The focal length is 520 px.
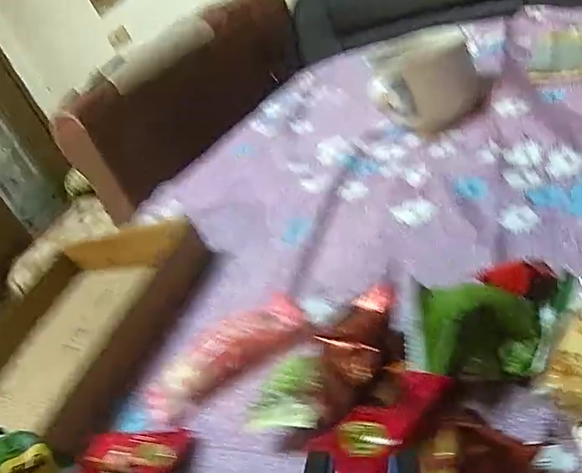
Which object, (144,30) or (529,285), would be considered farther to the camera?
(144,30)

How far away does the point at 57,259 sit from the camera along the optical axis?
19.17 inches

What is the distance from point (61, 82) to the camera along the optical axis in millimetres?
2950

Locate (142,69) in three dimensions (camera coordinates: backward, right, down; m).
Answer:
(-1.442, -0.443, -0.508)

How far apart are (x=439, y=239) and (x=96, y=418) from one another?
23.0 centimetres

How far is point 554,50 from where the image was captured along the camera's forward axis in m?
0.412

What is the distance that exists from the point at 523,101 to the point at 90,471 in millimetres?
373

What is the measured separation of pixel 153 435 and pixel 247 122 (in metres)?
0.488

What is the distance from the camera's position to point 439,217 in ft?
0.933

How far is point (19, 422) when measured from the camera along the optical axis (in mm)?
332

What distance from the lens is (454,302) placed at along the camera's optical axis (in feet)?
0.583

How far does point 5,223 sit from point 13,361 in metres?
2.966

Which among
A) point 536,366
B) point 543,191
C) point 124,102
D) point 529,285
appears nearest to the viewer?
point 536,366

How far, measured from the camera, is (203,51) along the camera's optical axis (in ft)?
5.211

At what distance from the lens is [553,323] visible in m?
0.167

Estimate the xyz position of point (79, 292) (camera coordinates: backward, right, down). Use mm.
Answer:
(-462, -203, 45)

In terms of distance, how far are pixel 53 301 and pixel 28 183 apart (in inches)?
119.18

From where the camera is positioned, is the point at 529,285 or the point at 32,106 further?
the point at 32,106

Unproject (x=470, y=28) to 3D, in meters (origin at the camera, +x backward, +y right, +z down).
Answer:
(-0.584, 0.211, -0.269)

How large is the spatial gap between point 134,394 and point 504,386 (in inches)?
8.56

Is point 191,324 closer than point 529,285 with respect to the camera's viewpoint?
No

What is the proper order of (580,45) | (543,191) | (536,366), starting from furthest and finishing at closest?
(580,45)
(543,191)
(536,366)

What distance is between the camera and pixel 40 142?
10.293 feet
